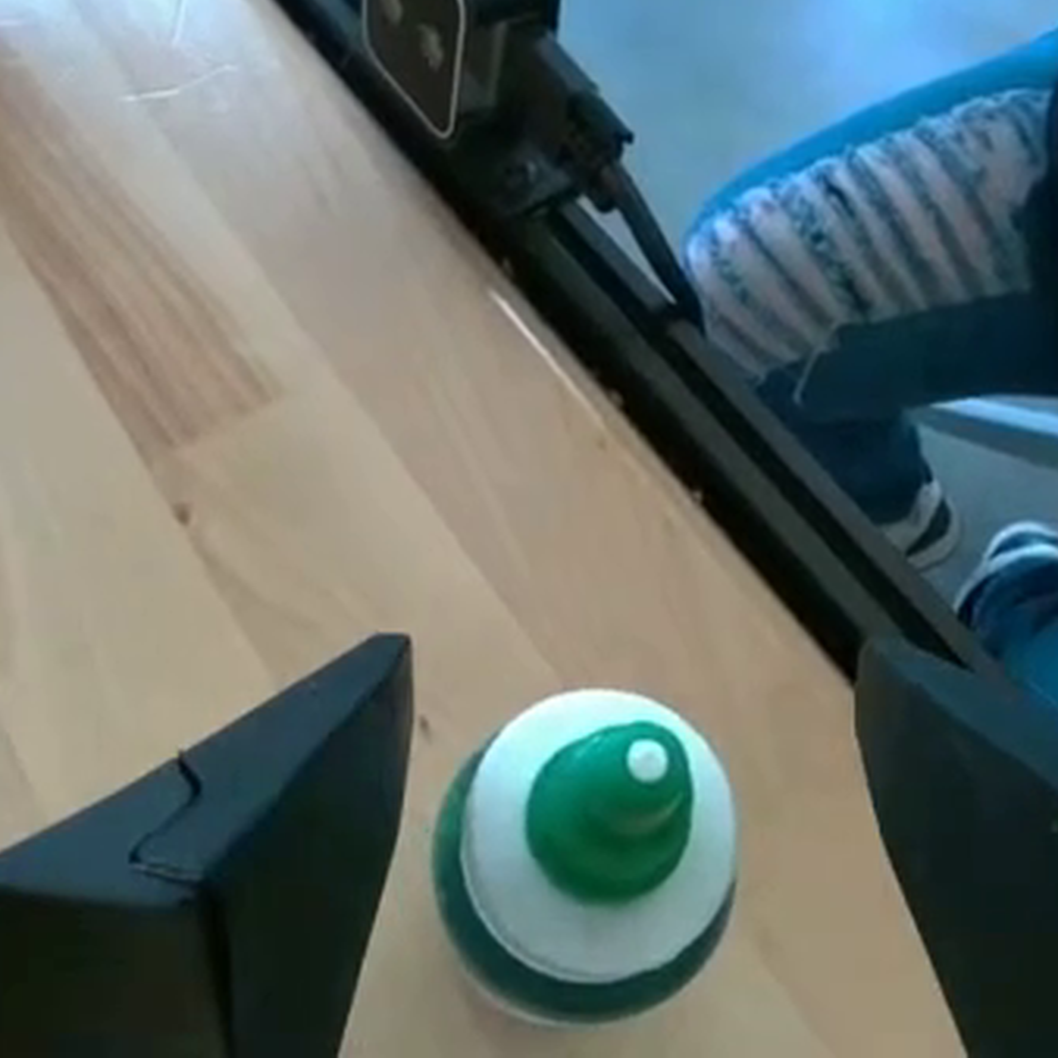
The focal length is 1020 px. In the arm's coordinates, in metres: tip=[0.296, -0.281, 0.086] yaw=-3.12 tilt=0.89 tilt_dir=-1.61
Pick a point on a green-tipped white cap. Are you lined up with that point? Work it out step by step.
Green-tipped white cap: at (593, 840)
Where the gripper would land, going straight down: (632, 681)
Error right in the image ≈ -0.006 m
Error up in the image ≈ -0.020 m
Image right, in the arm's axes = (cos(yaw), sin(yaw)) = (cos(-3.12), sin(-3.12)) = (-1.000, -0.022)
Image up, in the arm's axes = (-sin(yaw), cos(yaw)) = (0.022, -1.000)
Move = error right × image right + error up × image up = -0.006 × (-1.000, -0.022) + (-0.020) × (0.022, -1.000) = (0.006, 0.020) m
New position = tip + move = (0.296, -0.281) + (0.006, 0.020) = (0.302, -0.261) m
Length of the move = √(0.006² + 0.020²) = 0.021 m
Lined up (within 0.02 m)? 0.021 ≥ 0.02, so no
